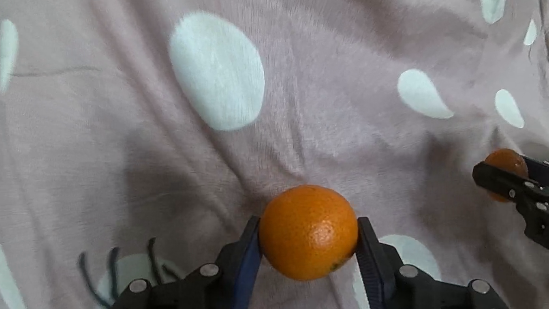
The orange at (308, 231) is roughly 42 millimetres across.
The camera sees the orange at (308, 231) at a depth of 92 millimetres.
